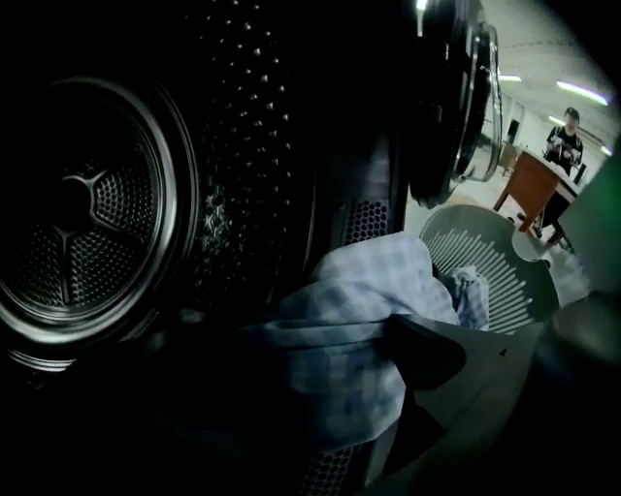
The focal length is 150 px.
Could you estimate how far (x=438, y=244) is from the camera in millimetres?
264

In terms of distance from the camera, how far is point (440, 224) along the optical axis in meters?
0.216
